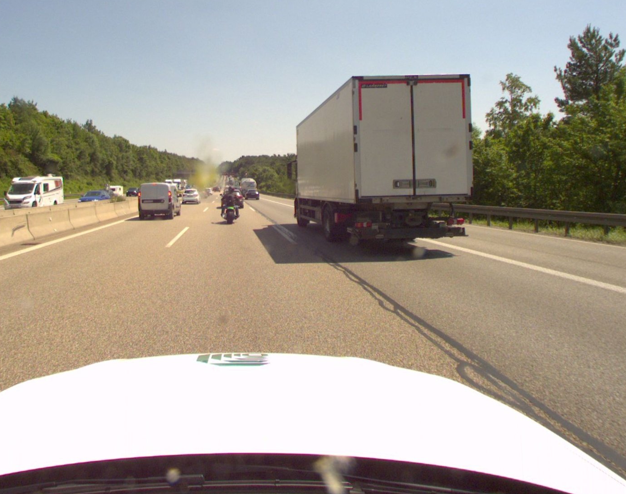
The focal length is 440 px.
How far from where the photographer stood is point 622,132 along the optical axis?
1943 centimetres

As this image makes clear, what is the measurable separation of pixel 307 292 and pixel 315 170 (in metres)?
7.72

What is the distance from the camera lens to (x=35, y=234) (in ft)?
40.8

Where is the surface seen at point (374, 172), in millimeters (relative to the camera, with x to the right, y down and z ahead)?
(1189, -1554, 9398)

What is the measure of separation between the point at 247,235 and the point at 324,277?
278 inches

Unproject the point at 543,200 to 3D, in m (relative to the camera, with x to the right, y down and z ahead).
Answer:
(15.07, -3.35, 33.32)

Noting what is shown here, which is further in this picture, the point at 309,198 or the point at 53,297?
the point at 309,198

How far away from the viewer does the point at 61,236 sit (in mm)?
13476

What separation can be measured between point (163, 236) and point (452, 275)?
30.1 ft

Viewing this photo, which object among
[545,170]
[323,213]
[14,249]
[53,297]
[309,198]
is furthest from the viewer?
[545,170]

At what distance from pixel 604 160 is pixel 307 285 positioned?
20026 mm

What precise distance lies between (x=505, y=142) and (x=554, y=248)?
2474 cm

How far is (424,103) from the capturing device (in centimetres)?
942

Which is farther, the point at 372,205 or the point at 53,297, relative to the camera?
the point at 372,205

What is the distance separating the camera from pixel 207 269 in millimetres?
8206

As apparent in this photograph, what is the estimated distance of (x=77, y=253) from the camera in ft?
32.4

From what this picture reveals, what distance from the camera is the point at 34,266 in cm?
816

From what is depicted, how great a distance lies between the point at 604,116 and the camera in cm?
2135

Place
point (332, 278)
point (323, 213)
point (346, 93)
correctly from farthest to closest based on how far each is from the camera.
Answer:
point (323, 213) → point (346, 93) → point (332, 278)

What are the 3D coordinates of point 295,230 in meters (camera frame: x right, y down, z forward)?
(-0.75, -0.61, 16.15)

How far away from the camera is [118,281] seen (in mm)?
6959

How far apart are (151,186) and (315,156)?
10409 mm
